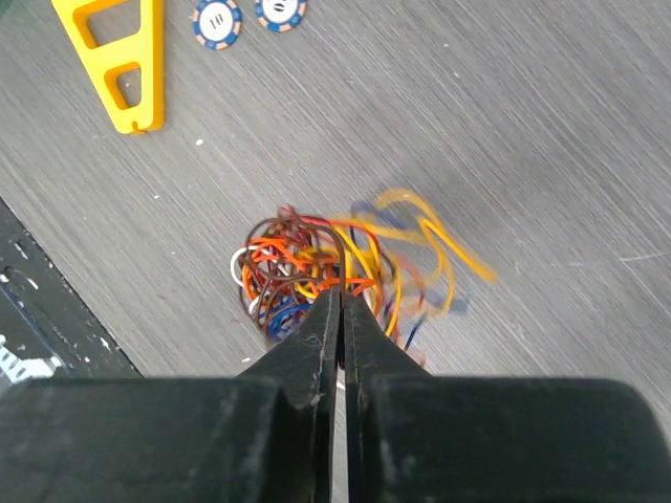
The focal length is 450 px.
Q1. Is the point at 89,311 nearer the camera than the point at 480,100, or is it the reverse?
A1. The point at 480,100

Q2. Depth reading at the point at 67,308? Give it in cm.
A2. 43.4 centimetres

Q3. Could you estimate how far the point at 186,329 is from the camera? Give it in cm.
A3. 40.4 centimetres

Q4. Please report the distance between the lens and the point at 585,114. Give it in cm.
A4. 29.8 centimetres

